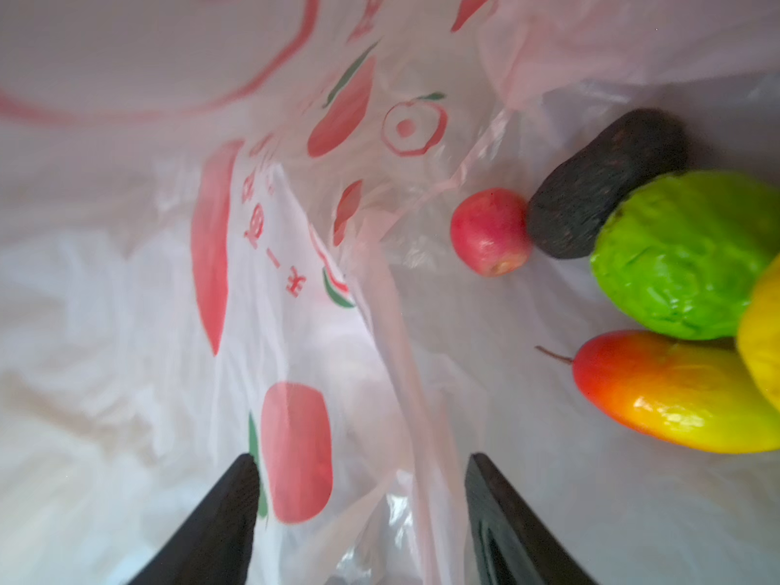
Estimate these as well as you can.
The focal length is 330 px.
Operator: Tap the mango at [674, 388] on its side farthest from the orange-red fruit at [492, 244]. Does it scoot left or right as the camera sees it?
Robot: left
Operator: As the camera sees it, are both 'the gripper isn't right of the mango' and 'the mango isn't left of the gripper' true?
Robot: yes
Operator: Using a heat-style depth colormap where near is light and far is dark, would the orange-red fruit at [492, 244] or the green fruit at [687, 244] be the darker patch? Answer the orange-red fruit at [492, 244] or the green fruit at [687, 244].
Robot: the orange-red fruit
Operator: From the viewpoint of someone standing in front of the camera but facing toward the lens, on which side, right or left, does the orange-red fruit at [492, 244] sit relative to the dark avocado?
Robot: right
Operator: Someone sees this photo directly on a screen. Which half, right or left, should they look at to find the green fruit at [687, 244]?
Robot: right
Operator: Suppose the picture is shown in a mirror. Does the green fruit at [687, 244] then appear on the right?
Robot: no
